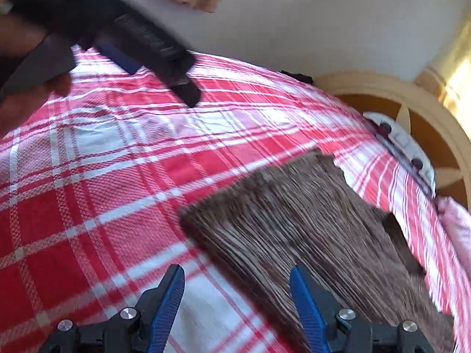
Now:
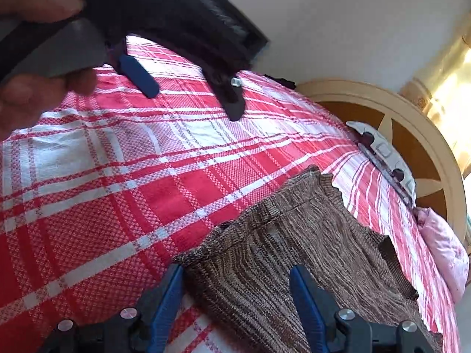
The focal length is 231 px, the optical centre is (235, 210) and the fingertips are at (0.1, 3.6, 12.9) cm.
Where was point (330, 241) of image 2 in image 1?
[326, 209]
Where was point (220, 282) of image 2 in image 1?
[216, 227]
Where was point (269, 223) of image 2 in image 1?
[263, 186]
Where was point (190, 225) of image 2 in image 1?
[198, 188]
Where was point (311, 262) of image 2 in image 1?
[303, 222]
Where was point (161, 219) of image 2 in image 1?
[176, 183]
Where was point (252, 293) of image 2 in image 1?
[246, 240]
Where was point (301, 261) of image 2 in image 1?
[293, 219]
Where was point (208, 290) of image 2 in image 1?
[205, 230]
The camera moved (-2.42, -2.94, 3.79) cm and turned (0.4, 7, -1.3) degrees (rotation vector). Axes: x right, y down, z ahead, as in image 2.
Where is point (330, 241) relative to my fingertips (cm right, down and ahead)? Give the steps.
Match in image 1: (326, 209)
Lens distortion: small
Corrected for the turn = (326, 209) rotated by (-0.4, -7, 1.3) degrees = (295, 212)
Shift in x = 295 - 330 = -35 px
Pixels from centre = 295 - 235 = 60 px
Depth = (focal length * move right - pixels from centre * move ahead) / shift = (231 * (-2.42) - 60 * 3.79) / (-35) = (-559.02 - 227.4) / (-35) = -786.42 / (-35) = 22.5 cm
Right of the camera ≈ 10.0 cm
Down from the camera ≈ 3.2 cm
Offset = (right, down, depth) - fingertips = (10.0, 3.2, 22.5) - (0.1, 3.6, 12.9) = (9.9, -0.4, 9.6) cm
Between the fingers? no
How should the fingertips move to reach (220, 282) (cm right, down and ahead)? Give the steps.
Match in image 1: (216, 227)
Lens distortion: small
Corrected for the turn = (216, 227) rotated by (-0.4, -7, 1.3) degrees = (187, 228)
Shift in y = 228 - 282 = -54 px
Pixels from centre = 228 - 210 = 18 px
Depth = (focal length * move down - pixels from centre * move ahead) / shift = (231 * (-2.94) - 18 * 3.79) / (-54) = (-679.14 - 68.22) / (-54) = -747.36 / (-54) = 13.8 cm
Right of the camera = (x - centre x) * depth / focal length = (220 - 235) * 13.8 / 231 = -0.9 cm
Down from the camera = (y - centre y) * depth / focal length = (282 - 210) * 13.8 / 231 = 4.3 cm
Offset = (right, down, depth) - fingertips = (-0.9, 4.3, 13.8) - (0.1, 3.6, 12.9) = (-1.0, 0.7, 0.9) cm
Between the fingers? maybe
